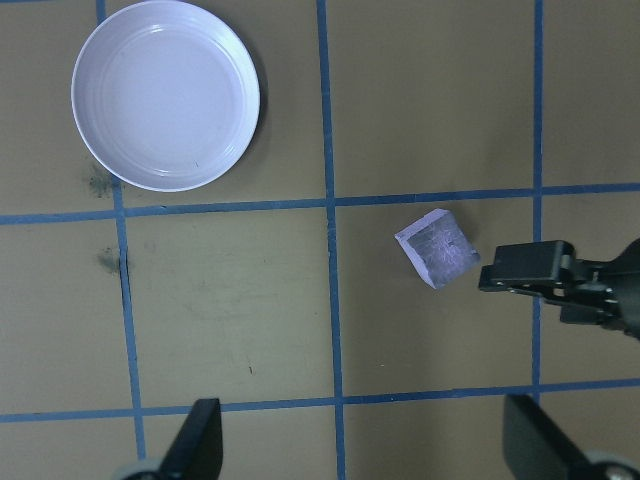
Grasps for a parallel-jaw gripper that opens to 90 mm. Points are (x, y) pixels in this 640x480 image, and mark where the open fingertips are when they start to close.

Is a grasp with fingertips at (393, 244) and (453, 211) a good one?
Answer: Yes

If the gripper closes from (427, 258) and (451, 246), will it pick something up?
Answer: No

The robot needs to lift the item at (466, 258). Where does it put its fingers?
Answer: [[406, 266], [465, 227]]

